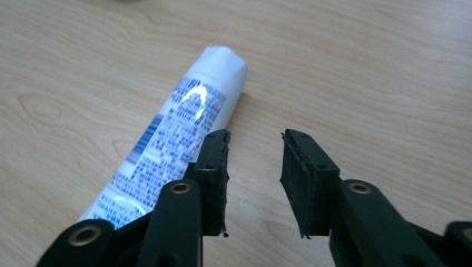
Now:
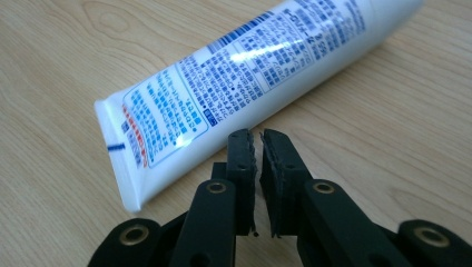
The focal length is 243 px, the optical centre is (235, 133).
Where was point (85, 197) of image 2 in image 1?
out of view
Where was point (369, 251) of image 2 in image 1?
on the gripper
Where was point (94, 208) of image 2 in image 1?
out of view
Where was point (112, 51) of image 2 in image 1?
[46, 137]
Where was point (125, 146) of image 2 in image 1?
moved
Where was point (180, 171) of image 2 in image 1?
hidden
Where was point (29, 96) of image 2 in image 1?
out of view
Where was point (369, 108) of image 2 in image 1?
[250, 161]
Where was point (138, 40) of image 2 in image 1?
[69, 125]
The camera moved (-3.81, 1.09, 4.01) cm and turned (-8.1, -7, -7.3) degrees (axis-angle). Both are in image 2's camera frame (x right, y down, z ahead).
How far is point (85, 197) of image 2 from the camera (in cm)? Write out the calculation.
In image 1: out of view, so can't triangulate
Depth by eye ≈ 11.6 cm
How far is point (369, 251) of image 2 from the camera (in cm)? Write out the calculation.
In image 1: it moves with the camera, so can't triangulate
Depth by eye ≈ 4.7 cm
